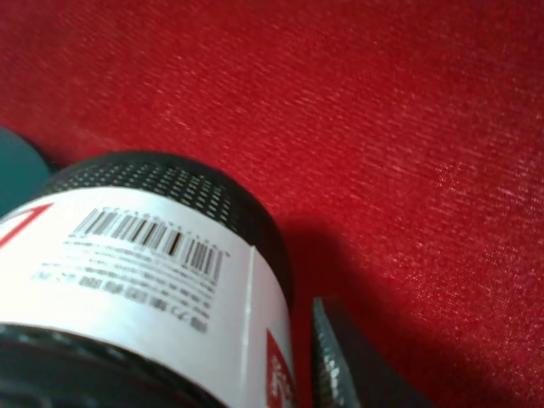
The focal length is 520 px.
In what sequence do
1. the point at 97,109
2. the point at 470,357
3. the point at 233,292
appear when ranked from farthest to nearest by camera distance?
the point at 97,109
the point at 470,357
the point at 233,292

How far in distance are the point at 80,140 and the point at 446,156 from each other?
0.142 metres

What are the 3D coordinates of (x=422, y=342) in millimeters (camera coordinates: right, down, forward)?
(47, 44, 166)

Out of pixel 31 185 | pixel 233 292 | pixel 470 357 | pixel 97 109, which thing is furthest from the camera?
pixel 97 109

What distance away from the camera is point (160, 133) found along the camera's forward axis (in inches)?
7.96

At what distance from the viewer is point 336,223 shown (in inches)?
7.03

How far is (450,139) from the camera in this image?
172 millimetres

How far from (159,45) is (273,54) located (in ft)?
0.158

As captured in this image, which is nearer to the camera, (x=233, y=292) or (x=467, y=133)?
(x=233, y=292)

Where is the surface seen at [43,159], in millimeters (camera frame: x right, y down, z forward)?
(-93, -18, 211)

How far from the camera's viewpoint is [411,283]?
0.169 meters

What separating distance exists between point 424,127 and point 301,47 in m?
0.054

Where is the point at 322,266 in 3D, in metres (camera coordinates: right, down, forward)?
(0.017, 0.021, 0.178)

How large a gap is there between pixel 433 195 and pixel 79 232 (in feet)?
0.392

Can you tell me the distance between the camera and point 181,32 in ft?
0.675

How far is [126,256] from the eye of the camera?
0.279 ft

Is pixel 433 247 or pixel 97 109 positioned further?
pixel 97 109

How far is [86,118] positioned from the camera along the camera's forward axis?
212mm

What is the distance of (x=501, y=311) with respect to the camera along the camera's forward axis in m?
0.161

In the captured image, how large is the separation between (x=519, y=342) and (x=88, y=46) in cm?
19.5

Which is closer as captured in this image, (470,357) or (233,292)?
(233,292)

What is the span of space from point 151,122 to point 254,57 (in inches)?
1.88

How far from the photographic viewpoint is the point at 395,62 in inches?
7.12
